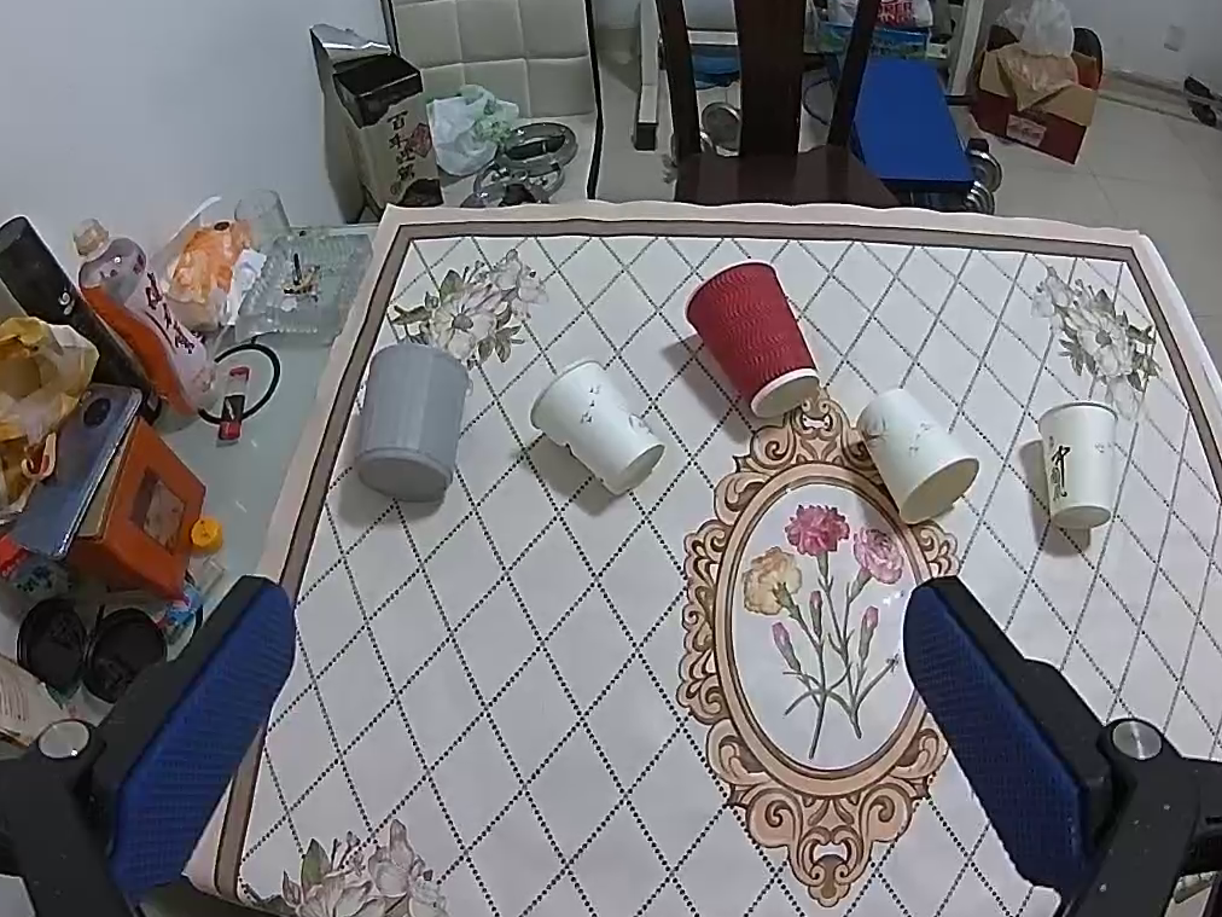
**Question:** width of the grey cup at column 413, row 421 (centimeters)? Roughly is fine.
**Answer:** I'd put it at 8 cm.

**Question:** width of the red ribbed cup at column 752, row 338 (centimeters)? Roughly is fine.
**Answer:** I'd put it at 8 cm.

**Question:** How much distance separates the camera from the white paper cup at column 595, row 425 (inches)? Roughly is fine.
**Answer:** Roughly 22 in.

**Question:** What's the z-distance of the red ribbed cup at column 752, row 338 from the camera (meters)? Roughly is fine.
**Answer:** Looks like 0.58 m.

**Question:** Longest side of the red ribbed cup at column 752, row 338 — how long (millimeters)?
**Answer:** I'd guess 130 mm.

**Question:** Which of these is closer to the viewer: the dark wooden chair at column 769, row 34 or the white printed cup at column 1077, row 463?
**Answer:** Going with the white printed cup.

